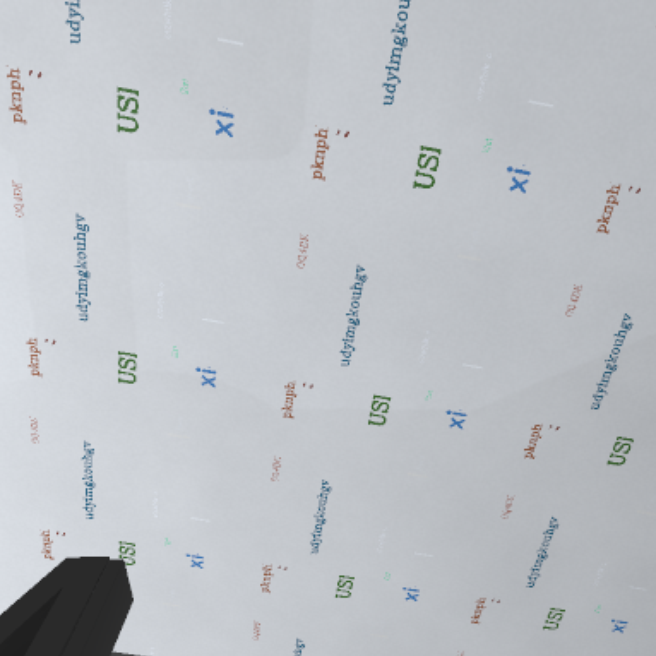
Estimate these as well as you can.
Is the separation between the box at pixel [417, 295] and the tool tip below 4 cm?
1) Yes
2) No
2
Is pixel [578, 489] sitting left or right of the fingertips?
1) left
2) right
2
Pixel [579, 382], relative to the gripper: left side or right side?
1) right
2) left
1
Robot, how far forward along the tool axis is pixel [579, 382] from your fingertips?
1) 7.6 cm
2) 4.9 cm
1
